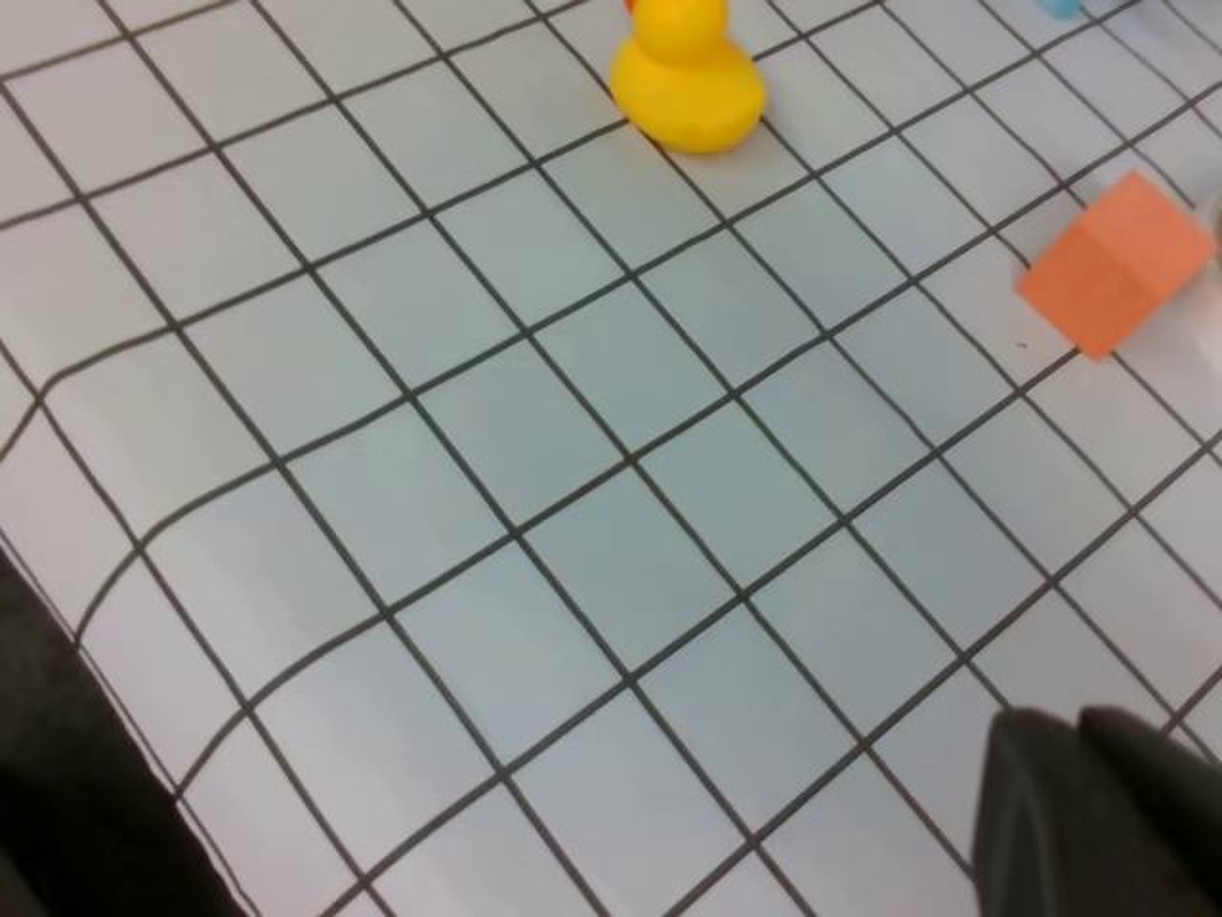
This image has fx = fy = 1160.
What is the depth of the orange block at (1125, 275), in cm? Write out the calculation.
Physical size ≈ 3.6 cm
Endpoints: (1073, 223), (1158, 308)
Size in the image = sqrt((1158 - 1073)^2 + (308 - 223)^2) = 120 px
Distance = focal length * physical size / size in the image = 1160 * 3.6 / 120 = 34.8 cm
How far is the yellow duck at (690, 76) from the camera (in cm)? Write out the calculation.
Physical size ≈ 4.7 cm
Endpoints: (611, 76), (760, 76)
Size in the image = 760 - 611 = 149 px
Distance = focal length * physical size / size in the image = 1160 * 4.7 / 149 = 36.6 cm
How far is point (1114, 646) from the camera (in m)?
0.329
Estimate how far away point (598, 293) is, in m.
0.341
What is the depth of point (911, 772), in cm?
29.7
